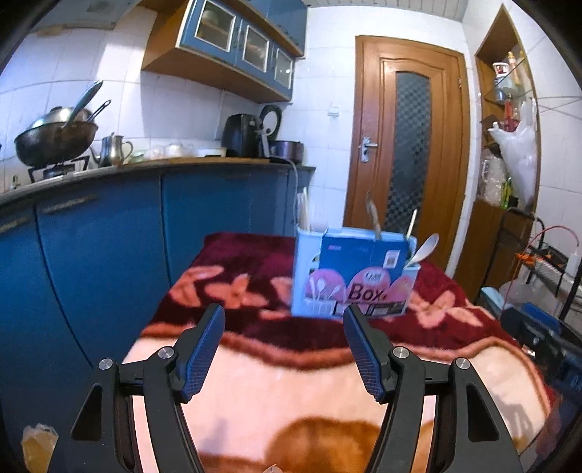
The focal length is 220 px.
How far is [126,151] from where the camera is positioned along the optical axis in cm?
73.1

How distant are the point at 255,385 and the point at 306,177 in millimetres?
1513

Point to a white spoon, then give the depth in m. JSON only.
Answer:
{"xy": [424, 249], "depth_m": 0.305}

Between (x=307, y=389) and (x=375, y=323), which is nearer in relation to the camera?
(x=307, y=389)

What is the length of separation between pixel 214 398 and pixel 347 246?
225 millimetres

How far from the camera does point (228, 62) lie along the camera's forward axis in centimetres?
80.9

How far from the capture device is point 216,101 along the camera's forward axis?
1184 mm

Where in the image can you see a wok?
(55, 140)

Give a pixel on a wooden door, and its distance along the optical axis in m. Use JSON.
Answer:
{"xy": [407, 146], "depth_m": 1.243}

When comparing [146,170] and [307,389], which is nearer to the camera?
[307,389]

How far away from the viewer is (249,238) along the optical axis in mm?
566

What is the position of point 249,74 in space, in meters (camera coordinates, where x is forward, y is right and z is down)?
(0.970, -0.204, -0.984)

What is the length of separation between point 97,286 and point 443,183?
1.83 meters

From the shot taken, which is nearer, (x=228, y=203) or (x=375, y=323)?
(x=375, y=323)

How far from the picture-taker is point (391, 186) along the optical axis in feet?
4.54

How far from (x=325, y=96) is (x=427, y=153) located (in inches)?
33.05

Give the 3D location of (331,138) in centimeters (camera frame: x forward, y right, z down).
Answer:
(146.4, 33.2, -80.3)

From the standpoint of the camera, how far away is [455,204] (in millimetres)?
1207

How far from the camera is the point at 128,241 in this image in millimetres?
497

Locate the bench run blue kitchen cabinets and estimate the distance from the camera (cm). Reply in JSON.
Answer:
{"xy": [109, 247], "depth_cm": 44.6}

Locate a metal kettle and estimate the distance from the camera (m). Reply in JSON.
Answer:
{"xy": [113, 149], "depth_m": 0.656}

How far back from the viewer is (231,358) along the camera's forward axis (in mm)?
217
